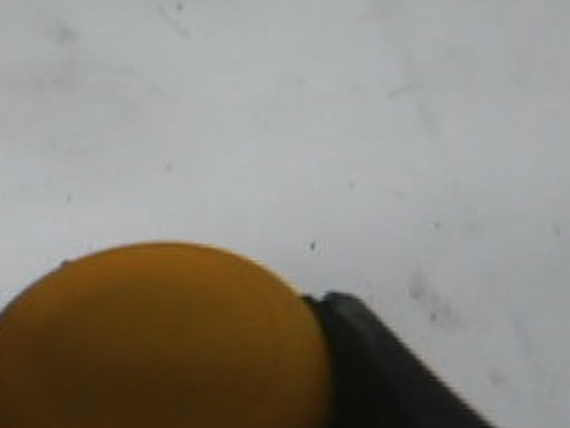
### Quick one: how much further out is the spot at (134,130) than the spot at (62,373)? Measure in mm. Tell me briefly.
151 millimetres behind.

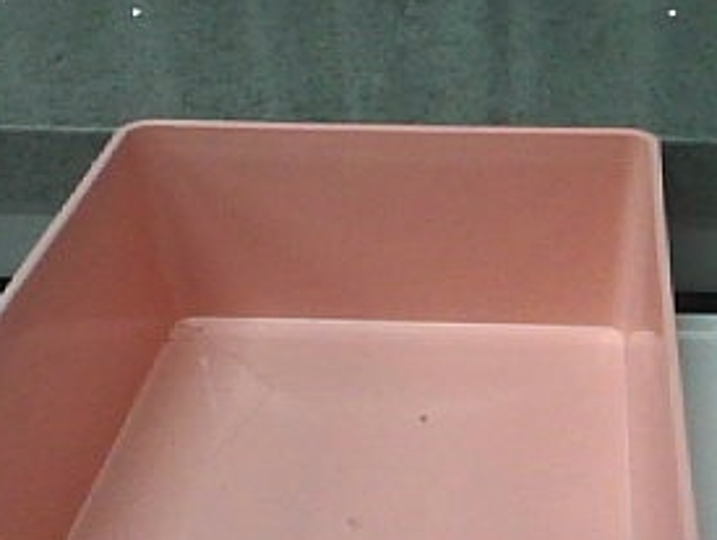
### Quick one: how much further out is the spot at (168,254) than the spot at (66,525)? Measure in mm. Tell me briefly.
109 millimetres behind.

